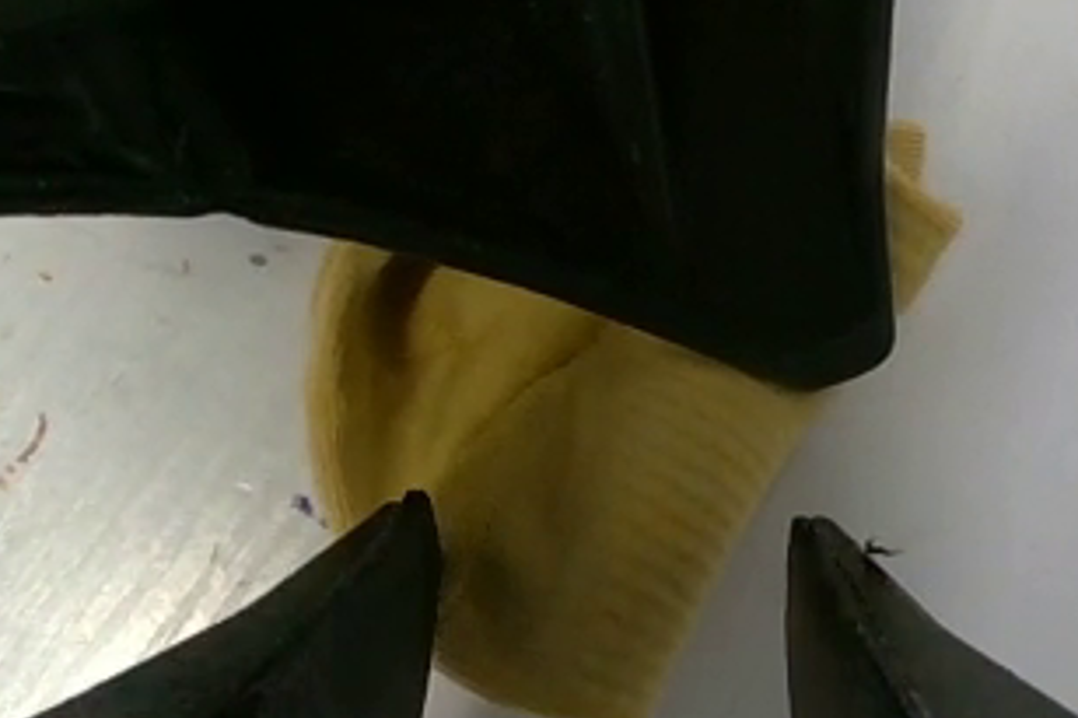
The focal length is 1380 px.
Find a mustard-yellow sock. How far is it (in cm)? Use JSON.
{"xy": [593, 460], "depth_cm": 16.1}
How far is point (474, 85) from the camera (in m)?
0.119
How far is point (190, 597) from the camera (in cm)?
17.3
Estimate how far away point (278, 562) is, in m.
0.174
